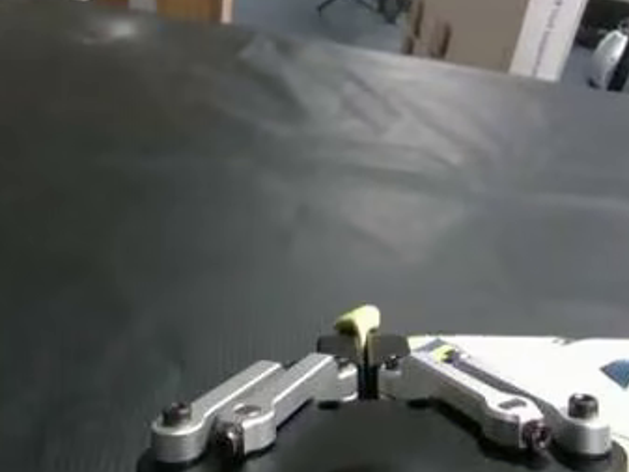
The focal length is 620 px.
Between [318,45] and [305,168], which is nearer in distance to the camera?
[305,168]

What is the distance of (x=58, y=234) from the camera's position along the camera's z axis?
27.0 centimetres

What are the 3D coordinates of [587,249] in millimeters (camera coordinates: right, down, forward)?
(146, 7, 323)

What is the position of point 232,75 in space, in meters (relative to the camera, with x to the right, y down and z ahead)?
(-0.057, -0.112, 0.423)

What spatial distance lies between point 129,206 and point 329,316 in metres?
0.11

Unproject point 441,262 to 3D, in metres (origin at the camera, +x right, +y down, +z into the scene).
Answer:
(0.061, 0.012, 0.295)

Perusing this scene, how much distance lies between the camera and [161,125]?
0.35 metres

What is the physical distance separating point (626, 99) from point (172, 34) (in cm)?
38.1

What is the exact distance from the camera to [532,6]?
1.08 m

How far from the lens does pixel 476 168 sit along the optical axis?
0.37 meters

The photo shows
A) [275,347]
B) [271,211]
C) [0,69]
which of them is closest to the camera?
[275,347]

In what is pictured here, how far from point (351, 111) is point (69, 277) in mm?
225

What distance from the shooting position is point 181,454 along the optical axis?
0.15 metres

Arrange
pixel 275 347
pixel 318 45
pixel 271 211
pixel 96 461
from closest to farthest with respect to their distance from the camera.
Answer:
pixel 96 461, pixel 275 347, pixel 271 211, pixel 318 45

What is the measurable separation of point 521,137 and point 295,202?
19.2 centimetres

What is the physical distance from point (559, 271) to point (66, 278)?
0.23m

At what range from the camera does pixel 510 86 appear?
489 millimetres

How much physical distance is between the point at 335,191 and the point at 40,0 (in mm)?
314

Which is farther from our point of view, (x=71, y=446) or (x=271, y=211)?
(x=271, y=211)

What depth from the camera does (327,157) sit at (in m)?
0.35

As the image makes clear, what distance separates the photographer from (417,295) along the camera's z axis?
272 millimetres

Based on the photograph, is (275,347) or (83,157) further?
(83,157)

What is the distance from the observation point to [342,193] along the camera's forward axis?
0.33 m
